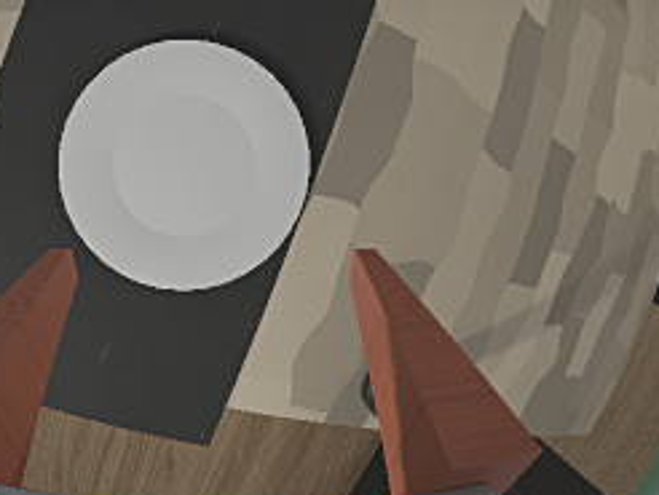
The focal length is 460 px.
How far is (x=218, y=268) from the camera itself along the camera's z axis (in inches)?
16.41

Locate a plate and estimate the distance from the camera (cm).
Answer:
(183, 164), 38.9 cm

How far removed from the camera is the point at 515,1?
47.8 cm

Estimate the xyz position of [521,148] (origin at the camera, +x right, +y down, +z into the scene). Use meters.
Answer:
(0.242, -0.117, 0.528)

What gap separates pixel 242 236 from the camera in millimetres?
420

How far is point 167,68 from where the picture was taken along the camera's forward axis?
0.355 meters

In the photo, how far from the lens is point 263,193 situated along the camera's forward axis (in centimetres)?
41.9

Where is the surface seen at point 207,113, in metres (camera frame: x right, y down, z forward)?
(-0.107, -0.120, 0.385)

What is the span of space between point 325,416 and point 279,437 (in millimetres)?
1143

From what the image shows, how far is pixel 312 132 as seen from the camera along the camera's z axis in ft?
1.405

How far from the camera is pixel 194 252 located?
1.341 feet

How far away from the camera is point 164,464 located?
4.669ft
